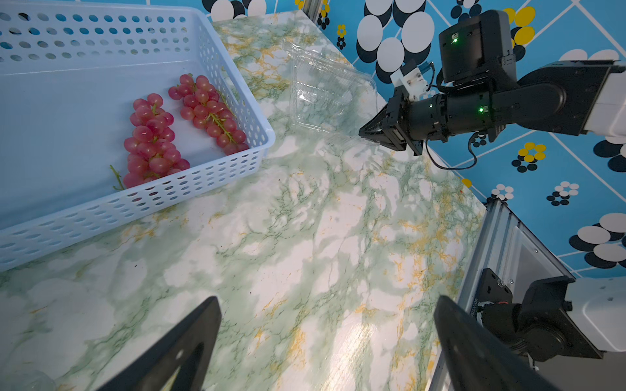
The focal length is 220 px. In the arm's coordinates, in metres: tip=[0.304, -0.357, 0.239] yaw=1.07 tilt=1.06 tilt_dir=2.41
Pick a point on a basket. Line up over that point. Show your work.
Basket: pixel (135, 206)
Going straight down, the gripper lands at: (254, 320)
Offset right in the picture ~ -0.148 m
Offset up in the picture ~ 0.099 m
Picture right, in the arm's axes = (cos(yaw), sin(yaw)) = (cos(1.07), sin(1.07)) = (0.480, 0.877)
Picture up, in the arm's axes = (-sin(yaw), cos(yaw)) = (-0.877, 0.480)
Move = offset right * picture right + offset up * picture up = -0.148 * (0.480, 0.877) + 0.099 * (-0.877, 0.480) = (-0.158, -0.082) m
Target = tip + move = (0.304, -0.357) + (-0.158, -0.082) = (0.146, -0.439) m
Distance to move = sqrt((-0.158)**2 + (-0.082)**2) = 0.178 m
Lined up to begin with (within 0.02 m)? 0.178 >= 0.02, so no
